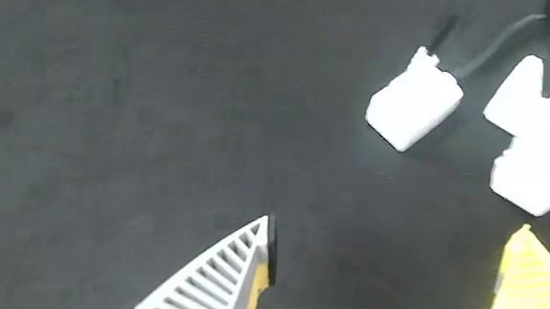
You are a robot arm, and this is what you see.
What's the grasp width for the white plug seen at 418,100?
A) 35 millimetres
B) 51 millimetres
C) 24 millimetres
B
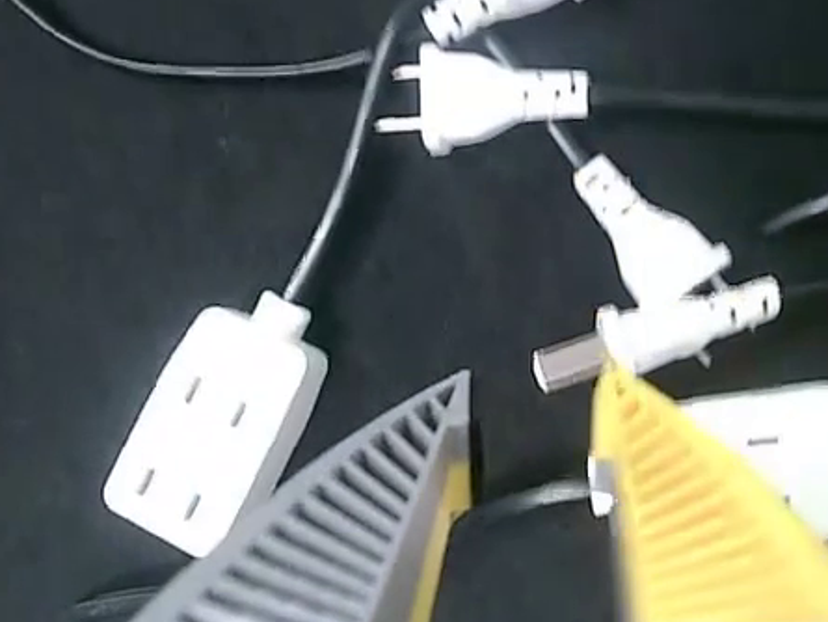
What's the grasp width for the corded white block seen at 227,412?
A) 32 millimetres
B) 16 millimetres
A
